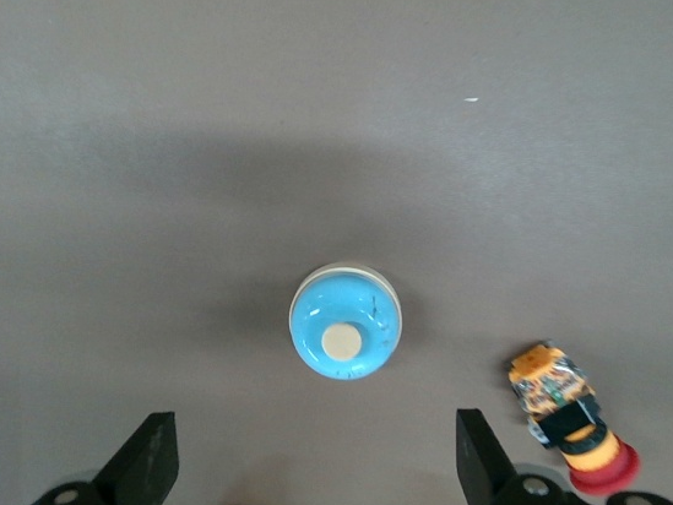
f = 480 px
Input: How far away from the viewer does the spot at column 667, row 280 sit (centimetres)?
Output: 25.5 centimetres.
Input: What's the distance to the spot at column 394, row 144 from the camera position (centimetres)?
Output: 26.0 centimetres.
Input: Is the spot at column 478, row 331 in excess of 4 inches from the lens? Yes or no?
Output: Yes.
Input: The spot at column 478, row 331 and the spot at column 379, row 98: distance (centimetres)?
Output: 14.3 centimetres.
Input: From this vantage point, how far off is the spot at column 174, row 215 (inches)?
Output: 11.1 inches.
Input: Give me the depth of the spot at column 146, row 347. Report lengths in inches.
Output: 11.8 inches.
